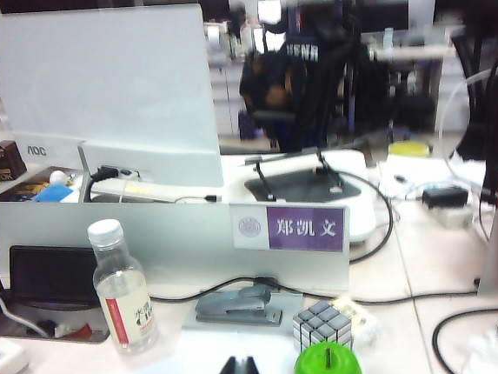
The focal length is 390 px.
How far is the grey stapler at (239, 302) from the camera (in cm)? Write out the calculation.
Actual span ≈ 5.3 cm
Opposite edges: (238, 322), (240, 289)
Apparent span = √((240 - 238)² + (322 - 289)²) = 33 px
Distance = focal length × actual span / apparent span = 390 × 5.3 / 33 = 62.6 cm
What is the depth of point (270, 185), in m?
0.914
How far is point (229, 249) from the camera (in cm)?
66.3
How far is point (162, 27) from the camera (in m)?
0.651
